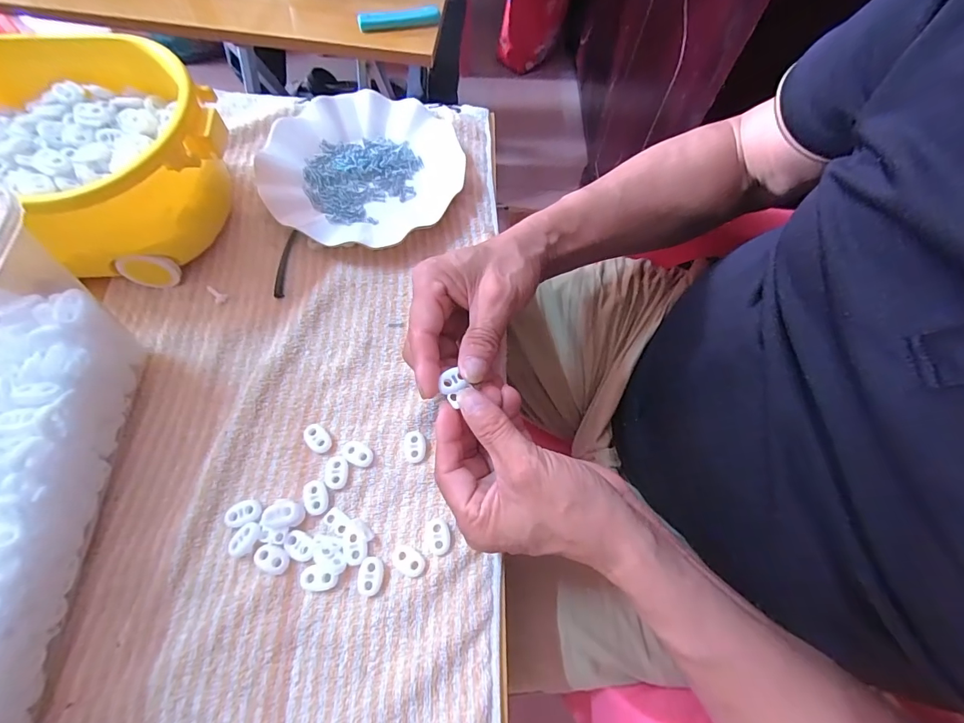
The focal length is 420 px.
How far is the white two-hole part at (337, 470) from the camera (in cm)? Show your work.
Edge pixels: (336, 455), (336, 490)
Physical size: about 2.5 cm
Size in pixels = 490 - 455 = 35 px
Distance = focal length * physical size / size in pixels = 420 * 2.5 / 35 = 30.0 cm
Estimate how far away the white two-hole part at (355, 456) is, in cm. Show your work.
Edge pixels: (347, 443), (369, 466)
Physical size: about 2.3 cm
Size in pixels = sqrt((369 - 347)^2 + (466 - 443)^2) = 32 px
Distance = focal length * physical size / size in pixels = 420 * 2.3 / 32 = 30.2 cm
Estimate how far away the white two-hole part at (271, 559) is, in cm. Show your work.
Edge pixels: (253, 559), (290, 559)
Physical size: about 2.3 cm
Size in pixels = 290 - 253 = 37 px
Distance = focal length * physical size / size in pixels = 420 * 2.3 / 37 = 26.1 cm
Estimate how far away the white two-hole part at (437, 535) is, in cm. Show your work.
Edge pixels: (438, 518), (438, 556)
Physical size: about 2.5 cm
Size in pixels = 556 - 518 = 38 px
Distance = focal length * physical size / size in pixels = 420 * 2.5 / 38 = 27.6 cm
